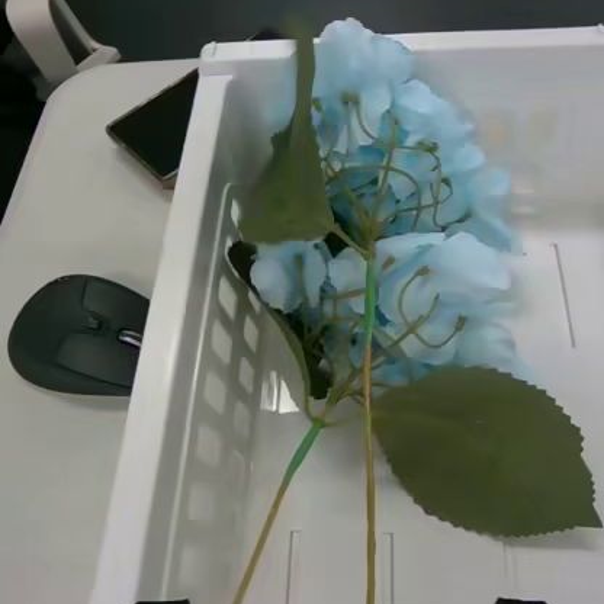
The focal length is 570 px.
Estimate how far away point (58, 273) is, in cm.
39.6
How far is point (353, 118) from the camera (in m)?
0.27
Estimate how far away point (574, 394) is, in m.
0.32
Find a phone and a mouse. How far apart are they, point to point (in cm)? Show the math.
Phone: pixel (151, 124), depth ≈ 44.2 cm
Mouse: pixel (79, 330), depth ≈ 33.4 cm
Gap across the image ≈ 16.2 cm
Depth gap = 44.2 - 33.4 = 10.8 cm
Total distance = √(gap across the image² + depth gap²) = √(16.2² + 10.8²) = 19.5 cm
